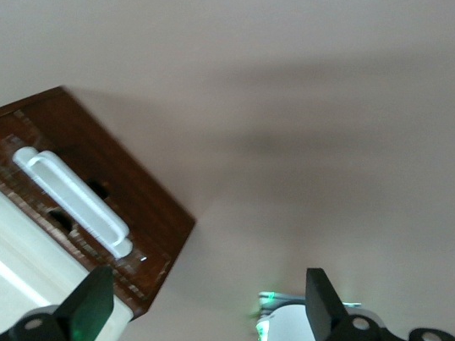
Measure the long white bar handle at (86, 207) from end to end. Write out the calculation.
Actual span ≈ 20.8 cm
Edge pixels: (23, 147), (131, 249)
Span in pixels = √((131 − 23)² + (249 − 147)²) = 149 px
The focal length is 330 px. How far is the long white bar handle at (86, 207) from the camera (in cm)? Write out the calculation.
Depth = focal length × actual span / span in pixels = 330 × 20.8 / 149 = 46.1 cm
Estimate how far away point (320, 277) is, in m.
0.136
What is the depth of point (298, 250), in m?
0.626
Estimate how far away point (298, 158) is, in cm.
53.4
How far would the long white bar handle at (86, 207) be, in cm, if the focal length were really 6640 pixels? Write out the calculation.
Depth = focal length × actual span / span in pixels = 6640 × 20.8 / 149 = 926.9 cm
